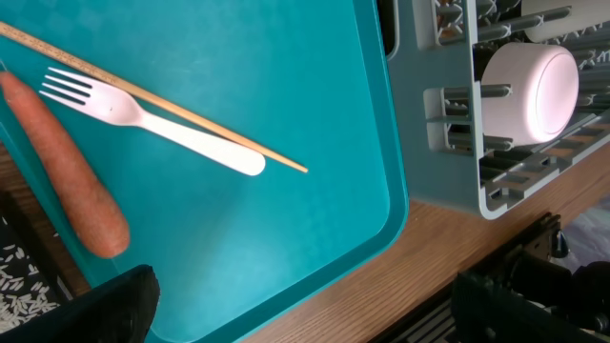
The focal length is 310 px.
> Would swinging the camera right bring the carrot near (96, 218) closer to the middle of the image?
no
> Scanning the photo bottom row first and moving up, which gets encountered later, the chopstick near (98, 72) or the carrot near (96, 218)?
the chopstick
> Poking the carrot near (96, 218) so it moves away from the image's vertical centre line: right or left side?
right
